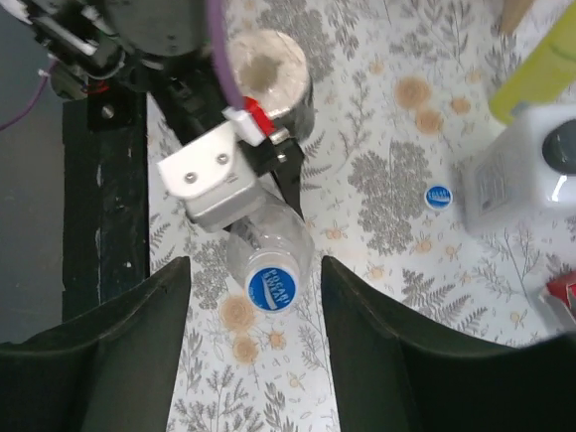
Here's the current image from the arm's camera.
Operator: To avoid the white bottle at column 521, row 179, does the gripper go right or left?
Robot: left
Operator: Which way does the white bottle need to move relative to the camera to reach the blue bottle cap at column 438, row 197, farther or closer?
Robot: farther
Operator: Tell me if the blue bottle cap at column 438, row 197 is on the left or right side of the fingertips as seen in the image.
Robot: right
